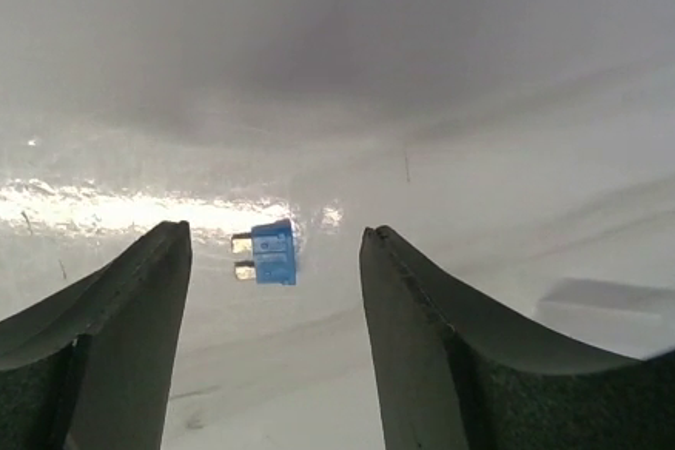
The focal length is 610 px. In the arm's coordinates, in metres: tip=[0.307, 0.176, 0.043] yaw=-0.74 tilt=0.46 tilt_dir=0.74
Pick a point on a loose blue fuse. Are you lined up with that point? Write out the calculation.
Loose blue fuse: at (272, 253)
Going straight down, the gripper lands at: (262, 182)
Error right in the image: about 0.002 m
Error up in the image: about -0.025 m
Image right, in the arm's axes = (cos(yaw), sin(yaw)) = (cos(-0.74), sin(-0.74)) = (0.738, -0.674)
Image up, in the arm's axes = (-sin(yaw), cos(yaw)) = (0.674, 0.738)
Move = error right * image right + error up * image up = 0.002 * (0.738, -0.674) + (-0.025) * (0.674, 0.738) = (-0.015, -0.020) m
Target = tip + move = (0.307, 0.176) + (-0.015, -0.020) = (0.292, 0.156) m
Distance to move = sqrt((-0.015)^2 + (-0.020)^2) = 0.025 m
Lined up (within 0.02 m)? 0.025 >= 0.02, so no
